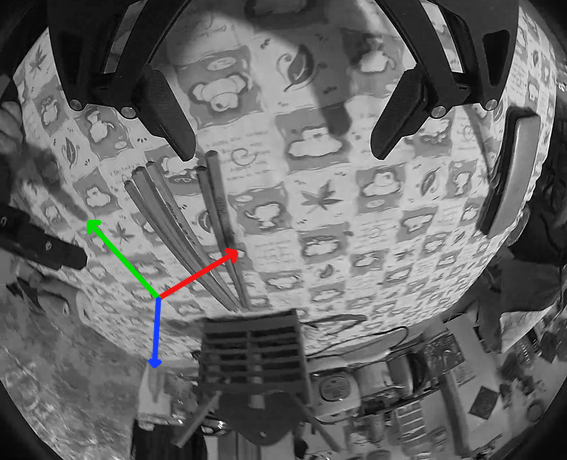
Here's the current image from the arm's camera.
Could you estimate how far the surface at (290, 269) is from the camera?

21.5 centimeters

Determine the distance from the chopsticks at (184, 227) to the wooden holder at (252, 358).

19.2 centimeters

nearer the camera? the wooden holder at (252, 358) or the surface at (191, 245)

the surface at (191, 245)

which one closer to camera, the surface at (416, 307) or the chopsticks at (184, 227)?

the chopsticks at (184, 227)

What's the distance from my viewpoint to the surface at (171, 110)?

7.9 centimeters

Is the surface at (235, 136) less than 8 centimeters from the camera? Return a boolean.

false

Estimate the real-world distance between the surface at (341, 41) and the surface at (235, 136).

8.7 centimeters

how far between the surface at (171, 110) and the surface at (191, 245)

13.1 centimeters

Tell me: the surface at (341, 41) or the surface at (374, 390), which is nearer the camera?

the surface at (341, 41)

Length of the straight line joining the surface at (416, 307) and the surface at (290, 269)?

31.2 centimeters

